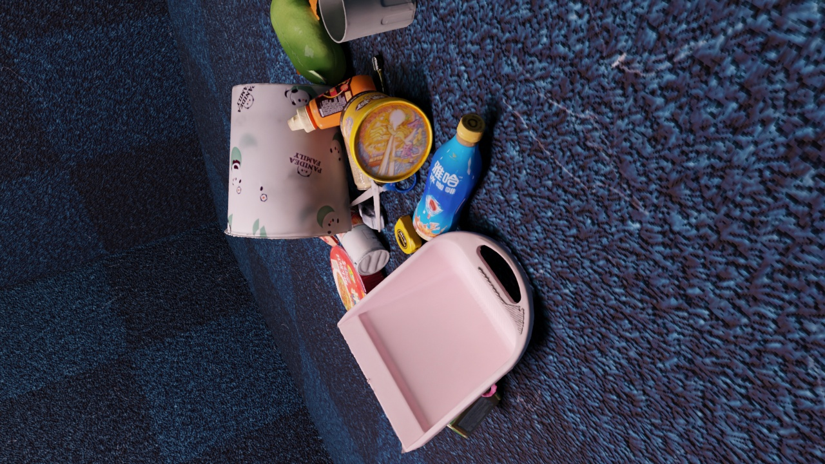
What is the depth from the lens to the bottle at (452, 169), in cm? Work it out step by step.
Edge pixels: (474, 114), (430, 240)
Actual span parallel to the image plane ≈ 17.2 cm
Span in the image = sqrt((474 - 430)^2 + (240 - 114)^2) = 133 px
Focal length ≈ 590 px
Distance from the camera = focal length * actual span / span in the image = 590 * 17.2 / 133 = 76.3 cm
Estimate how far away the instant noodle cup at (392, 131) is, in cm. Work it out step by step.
Edge pixels: (342, 133), (432, 133)
Actual span parallel to the image plane ≈ 13.1 cm
Span in the image = 432 - 342 = 90 px
Distance from the camera = focal length * actual span / span in the image = 590 * 13.1 / 90 = 85.9 cm
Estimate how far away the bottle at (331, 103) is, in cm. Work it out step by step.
Edge pixels: (291, 129), (374, 83)
Actual span parallel to the image plane ≈ 15.0 cm
Span in the image = sqrt((374 - 291)^2 + (129 - 83)^2) = 95 px
Distance from the camera = focal length * actual span / span in the image = 590 * 15.0 / 95 = 93.2 cm
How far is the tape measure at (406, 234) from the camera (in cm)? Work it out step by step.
Edge pixels: (399, 218), (415, 252)
Actual span parallel to the image plane ≈ 6.3 cm
Span in the image = sqrt((415 - 399)^2 + (252 - 218)^2) = 38 px
Distance from the camera = focal length * actual span / span in the image = 590 * 6.3 / 38 = 97.8 cm
